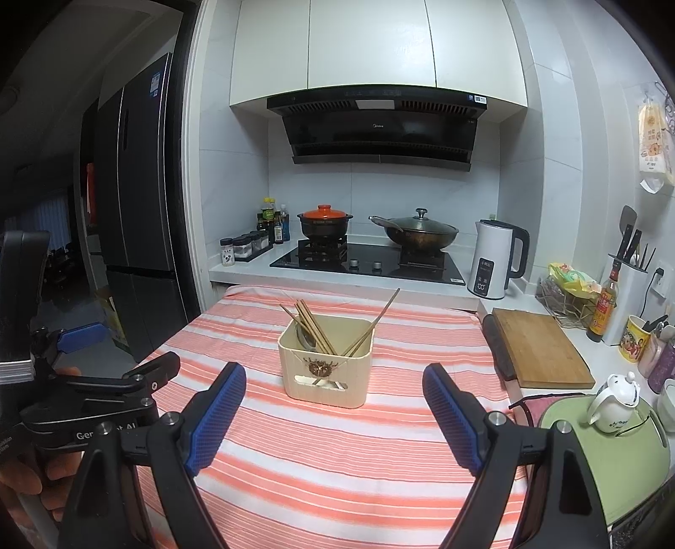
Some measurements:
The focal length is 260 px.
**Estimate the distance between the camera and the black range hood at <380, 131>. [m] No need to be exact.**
0.98 metres

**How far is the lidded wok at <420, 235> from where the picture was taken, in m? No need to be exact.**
0.89 metres

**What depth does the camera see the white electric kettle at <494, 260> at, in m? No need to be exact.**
0.69 metres

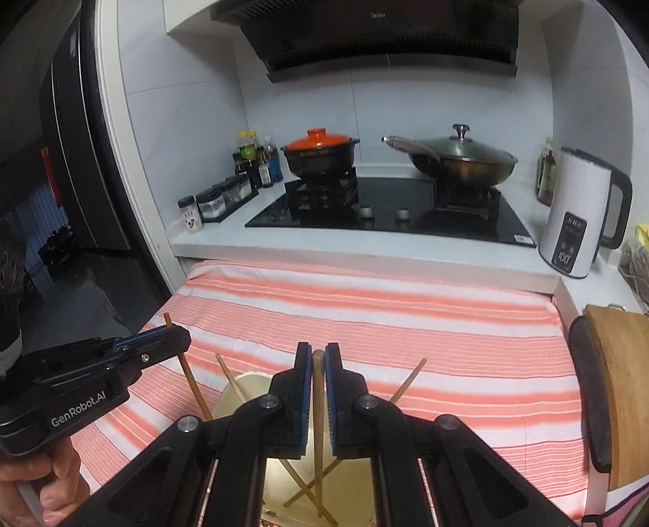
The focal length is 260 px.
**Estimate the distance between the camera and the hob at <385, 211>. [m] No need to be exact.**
0.66 metres

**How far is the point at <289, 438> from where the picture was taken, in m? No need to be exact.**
0.06 metres

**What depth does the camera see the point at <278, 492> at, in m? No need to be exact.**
0.21 metres

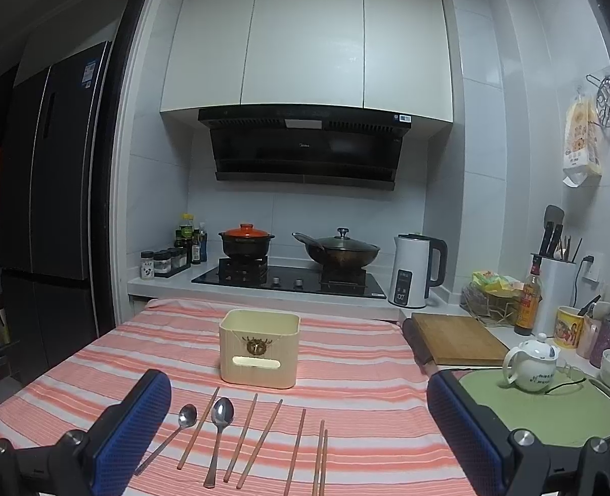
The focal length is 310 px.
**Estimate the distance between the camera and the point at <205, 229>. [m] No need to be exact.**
1.59 metres

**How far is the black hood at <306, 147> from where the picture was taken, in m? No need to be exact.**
1.38 metres

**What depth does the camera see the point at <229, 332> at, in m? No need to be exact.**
0.58 metres

